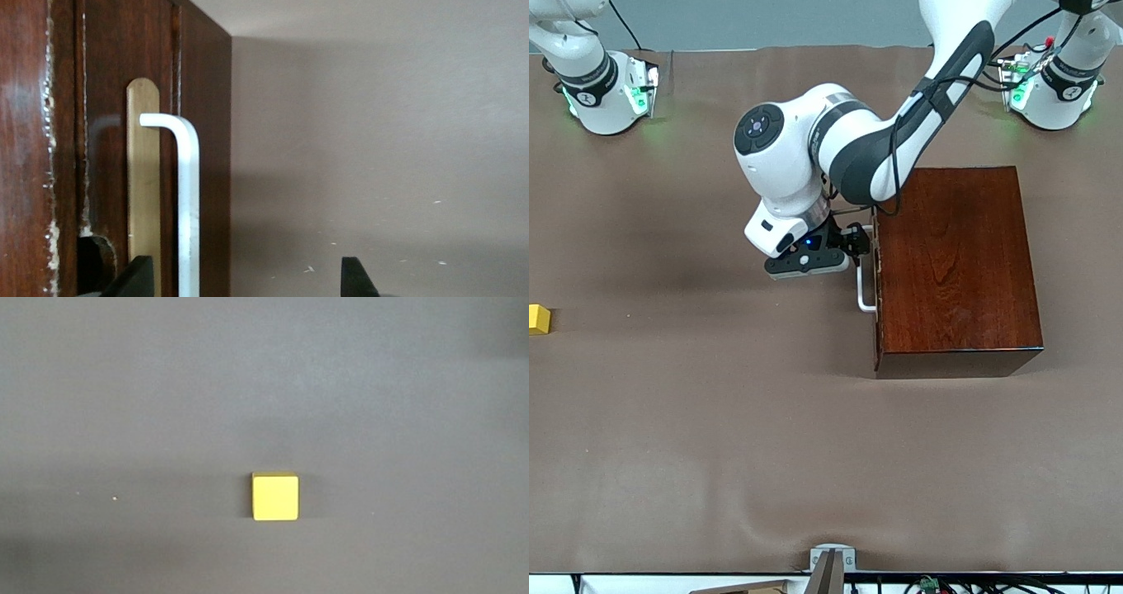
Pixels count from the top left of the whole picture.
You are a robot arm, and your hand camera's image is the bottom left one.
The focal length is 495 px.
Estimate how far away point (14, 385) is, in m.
0.576
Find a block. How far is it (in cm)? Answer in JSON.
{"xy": [274, 496], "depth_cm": 55.1}
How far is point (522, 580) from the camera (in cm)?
61.4
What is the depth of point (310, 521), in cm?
60.2
